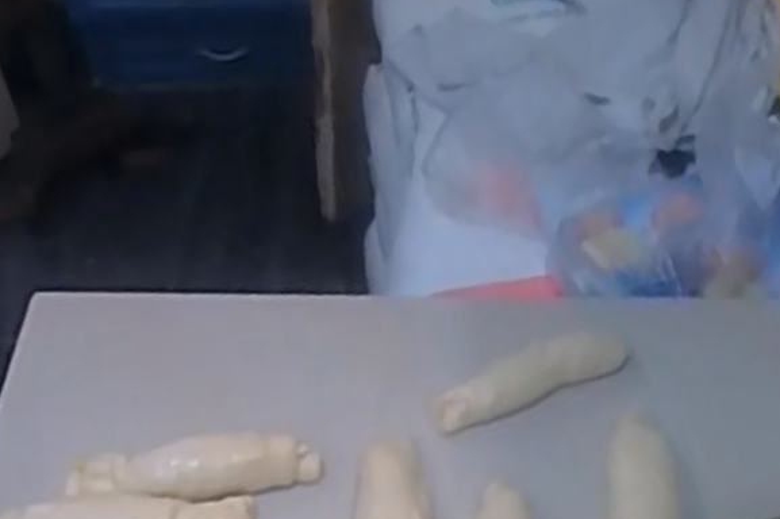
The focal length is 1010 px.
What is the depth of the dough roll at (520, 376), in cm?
52.0
